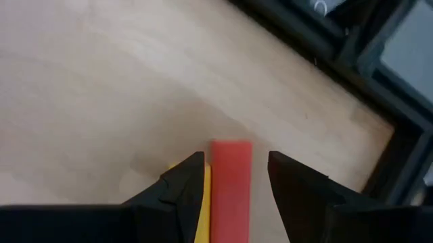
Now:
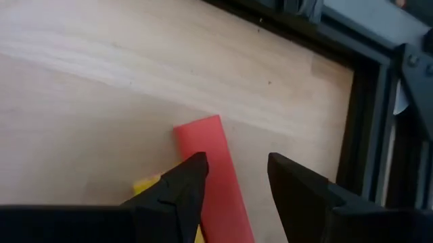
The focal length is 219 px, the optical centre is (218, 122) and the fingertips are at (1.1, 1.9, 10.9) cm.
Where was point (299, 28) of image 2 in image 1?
[349, 77]
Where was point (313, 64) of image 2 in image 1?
[354, 110]
